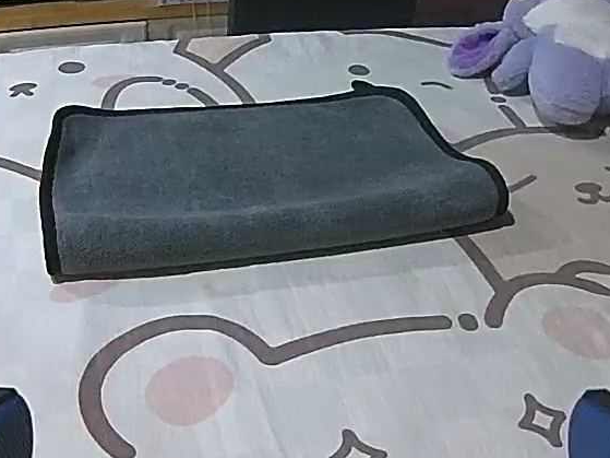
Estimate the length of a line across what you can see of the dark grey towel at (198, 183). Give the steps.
Physical size ≈ 29.9 cm
Opposite edges: (40, 195), (487, 163)
Size in pixels = √((487 − 40)² + (195 − 163)²) = 448 px
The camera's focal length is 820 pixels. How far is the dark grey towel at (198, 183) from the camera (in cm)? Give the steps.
Depth = focal length × physical size / size in pixels = 820 × 29.9 / 448 = 54.7 cm
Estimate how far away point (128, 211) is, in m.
0.500
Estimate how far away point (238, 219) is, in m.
0.489
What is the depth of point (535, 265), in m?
0.514
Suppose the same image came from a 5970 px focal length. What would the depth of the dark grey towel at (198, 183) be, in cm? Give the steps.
Depth = focal length × physical size / size in pixels = 5970 × 29.9 / 448 = 398.4 cm
